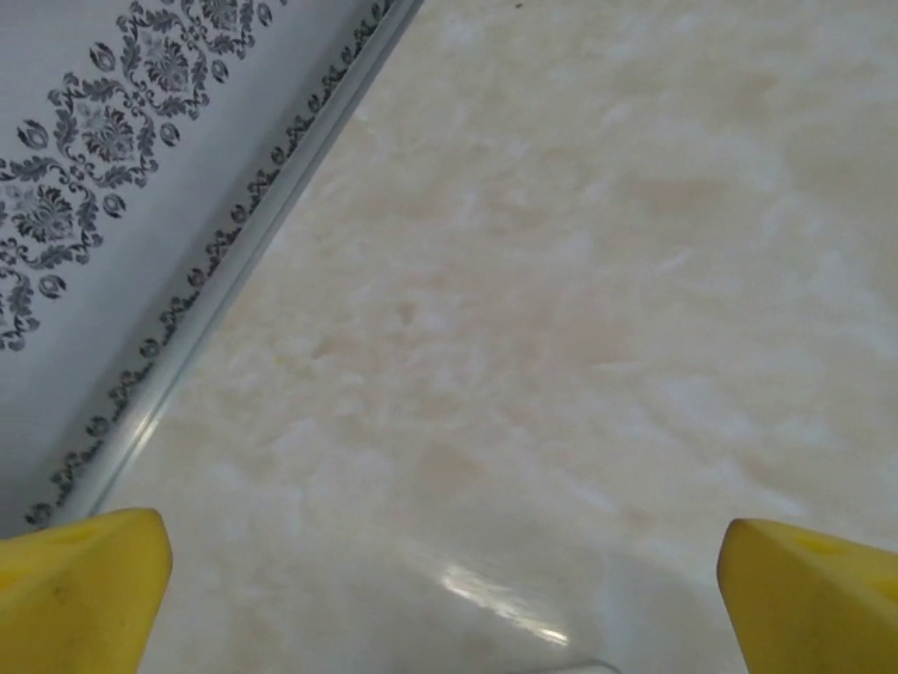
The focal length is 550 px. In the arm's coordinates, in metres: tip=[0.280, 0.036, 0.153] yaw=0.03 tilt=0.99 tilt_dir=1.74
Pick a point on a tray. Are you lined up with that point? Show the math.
Tray: pixel (170, 125)
Going straight down, the gripper lands at: (519, 607)
Offset right in the image ≈ -0.197 m
Offset up in the image ≈ 0.269 m
Image right, in the arm's axes = (cos(yaw), sin(yaw)) = (cos(0.03), sin(0.03)) = (1.000, 0.030)
Image up, in the arm's axes = (-sin(yaw), cos(yaw)) = (-0.030, 1.000)
Move = offset right × image right + offset up × image up = -0.197 × (1.000, 0.030) + 0.269 × (-0.030, 1.000) = (-0.205, 0.263) m
Target = tip + move = (0.280, 0.036) + (-0.205, 0.263) = (0.075, 0.299) m
Distance to move = √((-0.205)² + 0.263²) = 0.333 m
Lined up (within 0.02 m)? 0.333 ≥ 0.02, so no
